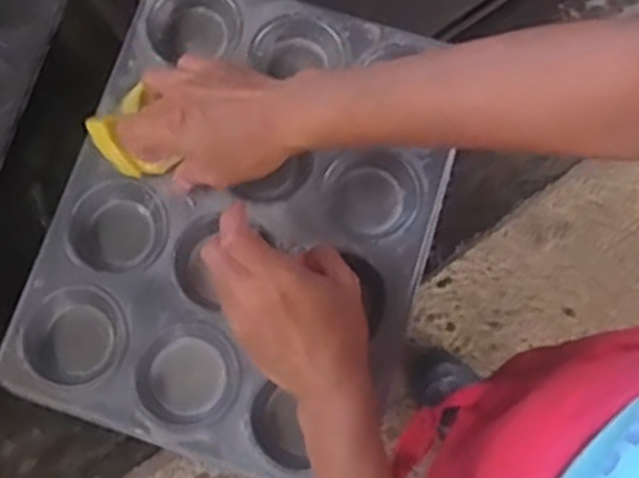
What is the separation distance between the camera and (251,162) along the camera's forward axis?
1.508 feet

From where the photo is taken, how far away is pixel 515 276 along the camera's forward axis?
1412 millimetres

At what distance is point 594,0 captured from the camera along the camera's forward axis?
27.19 inches

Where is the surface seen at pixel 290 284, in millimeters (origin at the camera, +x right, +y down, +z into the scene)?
(-18, 26, 463)

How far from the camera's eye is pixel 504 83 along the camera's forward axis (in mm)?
395

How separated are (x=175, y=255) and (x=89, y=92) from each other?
0.761 ft

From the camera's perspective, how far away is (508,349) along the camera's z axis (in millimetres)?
1361

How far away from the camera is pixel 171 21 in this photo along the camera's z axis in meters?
0.56

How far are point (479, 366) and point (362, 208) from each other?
2.838 ft

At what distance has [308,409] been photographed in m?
0.48

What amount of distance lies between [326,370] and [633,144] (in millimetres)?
205

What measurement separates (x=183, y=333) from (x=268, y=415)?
76 mm

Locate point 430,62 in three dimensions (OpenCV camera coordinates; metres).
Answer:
(0.057, -0.093, 0.416)

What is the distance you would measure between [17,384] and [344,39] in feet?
1.06

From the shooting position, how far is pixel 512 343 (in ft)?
4.48

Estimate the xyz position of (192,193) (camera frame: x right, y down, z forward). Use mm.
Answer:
(-87, -31, 528)

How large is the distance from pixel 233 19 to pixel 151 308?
218 millimetres

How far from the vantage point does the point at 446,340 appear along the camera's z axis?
1.36 meters
